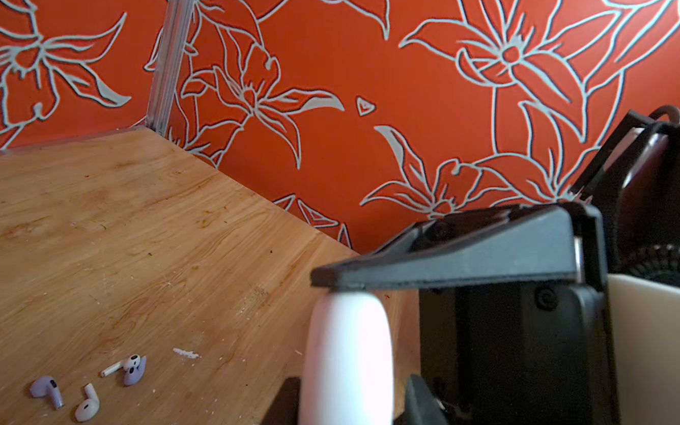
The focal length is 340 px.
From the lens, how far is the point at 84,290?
41.4 centimetres

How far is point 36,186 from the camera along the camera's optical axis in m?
0.51

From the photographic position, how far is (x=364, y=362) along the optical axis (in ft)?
0.25

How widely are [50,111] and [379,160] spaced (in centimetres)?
60.6

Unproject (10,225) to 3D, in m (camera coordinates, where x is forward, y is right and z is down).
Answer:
(0.440, -0.410, 0.014)

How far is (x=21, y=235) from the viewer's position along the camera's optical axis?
43.7cm

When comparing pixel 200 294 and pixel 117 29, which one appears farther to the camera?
pixel 117 29

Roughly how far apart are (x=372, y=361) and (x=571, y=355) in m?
0.08

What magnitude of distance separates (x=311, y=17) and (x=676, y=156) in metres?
0.66

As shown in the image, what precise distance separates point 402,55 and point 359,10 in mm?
116

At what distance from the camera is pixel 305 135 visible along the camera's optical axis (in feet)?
2.49

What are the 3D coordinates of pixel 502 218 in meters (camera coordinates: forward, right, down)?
(0.113, 0.055, 0.002)

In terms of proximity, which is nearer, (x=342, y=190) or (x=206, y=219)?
(x=206, y=219)

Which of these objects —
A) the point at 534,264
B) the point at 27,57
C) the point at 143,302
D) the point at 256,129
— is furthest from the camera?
the point at 256,129

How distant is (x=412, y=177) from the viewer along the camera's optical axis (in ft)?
2.38

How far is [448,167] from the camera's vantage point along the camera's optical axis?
698mm

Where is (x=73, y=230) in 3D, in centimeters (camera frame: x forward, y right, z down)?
(47.5, -36.0, 2.1)

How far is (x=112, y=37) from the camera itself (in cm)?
63.6

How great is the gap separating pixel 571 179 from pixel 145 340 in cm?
73.4

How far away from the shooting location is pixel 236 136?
80.7 cm

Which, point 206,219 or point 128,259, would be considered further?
point 206,219

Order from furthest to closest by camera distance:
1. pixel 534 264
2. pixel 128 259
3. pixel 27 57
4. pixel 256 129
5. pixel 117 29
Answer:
pixel 256 129 → pixel 117 29 → pixel 27 57 → pixel 128 259 → pixel 534 264

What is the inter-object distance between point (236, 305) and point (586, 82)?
67.8cm
